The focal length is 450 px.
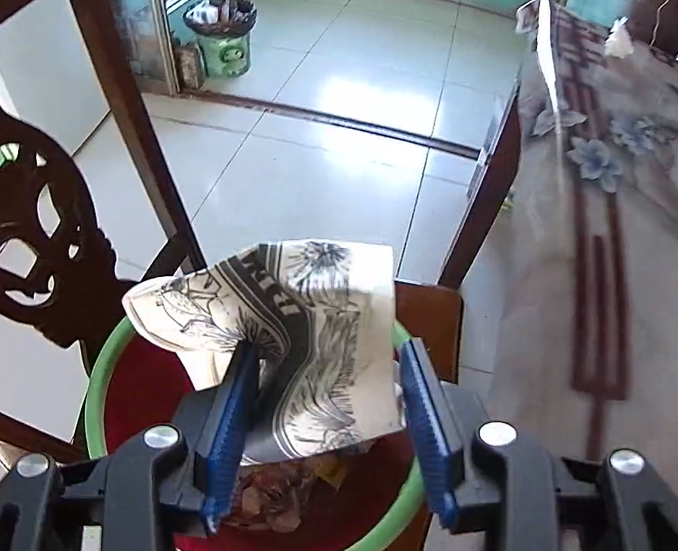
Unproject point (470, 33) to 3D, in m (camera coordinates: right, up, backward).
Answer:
(0.682, 1.220, -1.959)

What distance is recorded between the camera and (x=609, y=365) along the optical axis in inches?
9.10

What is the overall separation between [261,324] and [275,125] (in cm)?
146.6

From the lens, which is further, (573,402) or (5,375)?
(5,375)

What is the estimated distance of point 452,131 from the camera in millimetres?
1498

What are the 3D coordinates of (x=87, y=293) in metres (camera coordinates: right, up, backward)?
(-0.268, -0.023, -0.421)

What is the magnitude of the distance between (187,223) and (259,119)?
3.375 ft

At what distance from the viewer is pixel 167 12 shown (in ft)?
4.643

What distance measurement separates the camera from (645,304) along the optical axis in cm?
25.6

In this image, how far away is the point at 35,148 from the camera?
0.321 meters

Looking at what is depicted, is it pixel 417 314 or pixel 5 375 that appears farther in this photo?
pixel 5 375

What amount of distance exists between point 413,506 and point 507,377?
9.7cm

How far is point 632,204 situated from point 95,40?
52.1 cm

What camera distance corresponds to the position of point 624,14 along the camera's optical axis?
852mm

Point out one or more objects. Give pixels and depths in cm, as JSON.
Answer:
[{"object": "flowered cloth", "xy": [661, 232], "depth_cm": 29.4}, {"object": "red liner", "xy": [144, 398], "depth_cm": 33.6}, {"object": "crushed printed paper cup", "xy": [292, 328], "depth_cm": 11.0}, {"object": "white tissue", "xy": [616, 40], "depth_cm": 44.5}]

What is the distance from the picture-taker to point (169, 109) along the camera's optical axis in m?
1.504

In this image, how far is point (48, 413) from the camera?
0.891 metres

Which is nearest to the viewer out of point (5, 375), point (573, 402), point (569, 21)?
point (573, 402)
